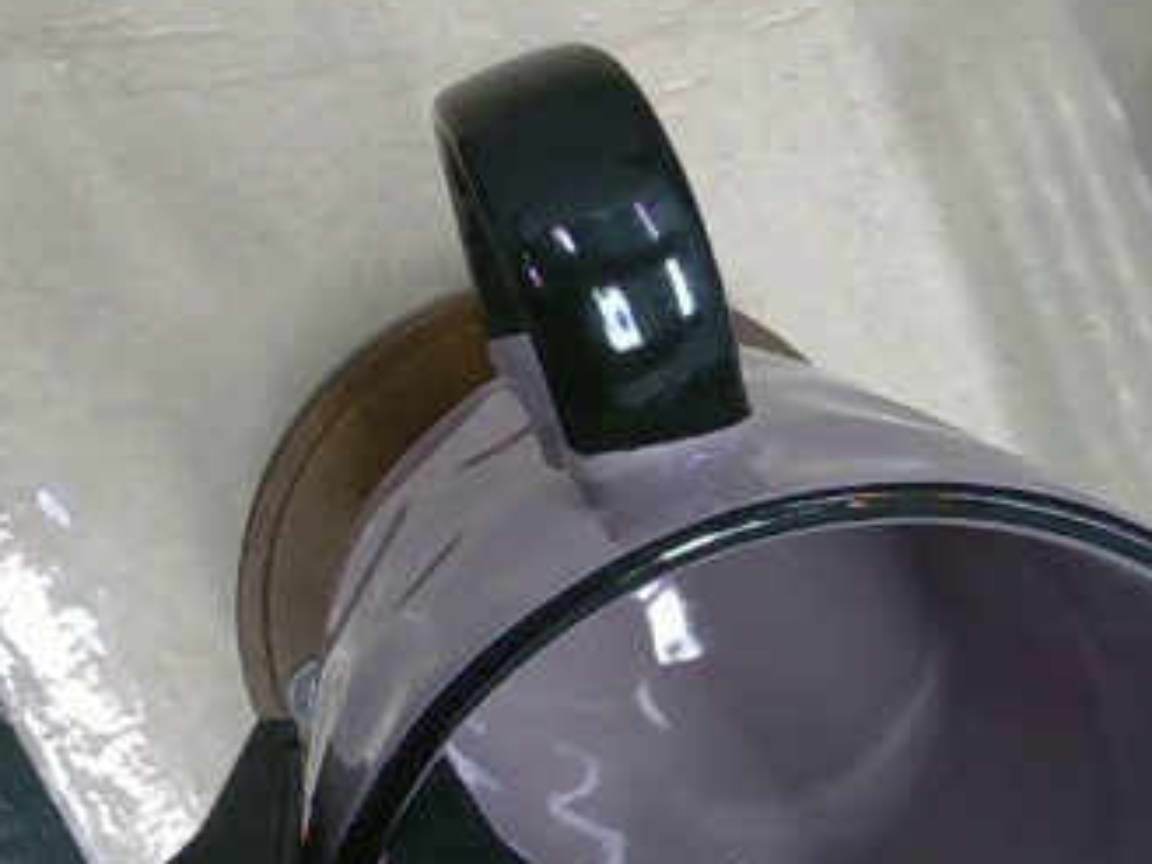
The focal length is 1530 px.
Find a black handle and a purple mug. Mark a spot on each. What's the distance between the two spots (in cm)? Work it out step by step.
Black handle: pixel (593, 264), depth ≈ 11.1 cm
Purple mug: pixel (789, 659), depth ≈ 16.5 cm
Gap across the image ≈ 4.9 cm
Depth gap = 16.5 - 11.1 = 5.4 cm
Total distance = √(gap across the image² + depth gap²) = √(4.9² + 5.4²) = 7.3 cm
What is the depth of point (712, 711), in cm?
16.7
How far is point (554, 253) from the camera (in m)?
0.11
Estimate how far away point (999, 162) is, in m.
0.25
